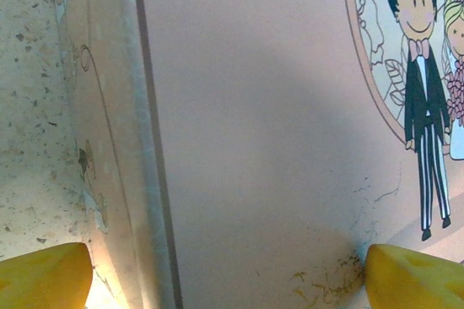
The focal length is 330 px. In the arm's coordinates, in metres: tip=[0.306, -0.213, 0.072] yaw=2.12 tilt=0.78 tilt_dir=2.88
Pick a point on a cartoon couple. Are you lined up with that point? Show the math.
Cartoon couple: at (432, 116)
Spot straight below the gripper: (225, 262)
Offset right in the picture ≈ 0.070 m
Offset up in the picture ≈ 0.044 m
Picture right, in the arm's axes = (cos(yaw), sin(yaw)) = (cos(2.12), sin(2.12)) = (-0.522, 0.853)
Picture up, in the arm's axes = (-sin(yaw), cos(yaw)) = (-0.853, -0.522)
Move = offset right · picture right + offset up · picture up = 0.070 · (-0.522, 0.853) + 0.044 · (-0.853, -0.522) = (-0.074, 0.037) m
Goal = tip + move = (0.306, -0.213) + (-0.074, 0.037) = (0.232, -0.176) m
Distance to move = √((-0.074)² + 0.037²) = 0.083 m
Lined up (within 0.02 m)? 0.083 ≥ 0.02, so no
